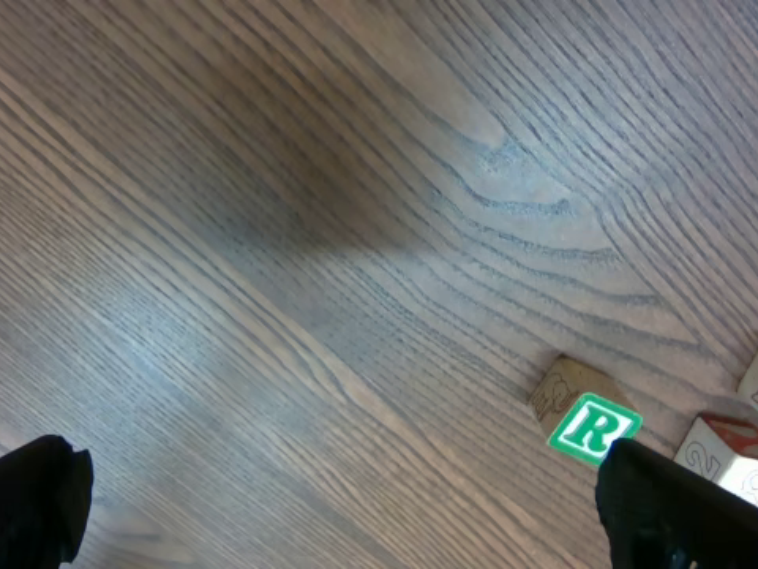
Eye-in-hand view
Right now, the cube located at (x=728, y=451) is 0.22m from the gripper tips.
